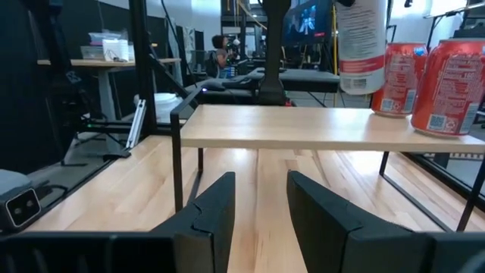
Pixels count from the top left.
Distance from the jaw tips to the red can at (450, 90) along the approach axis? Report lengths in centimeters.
20.0 cm
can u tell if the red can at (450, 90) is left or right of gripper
right
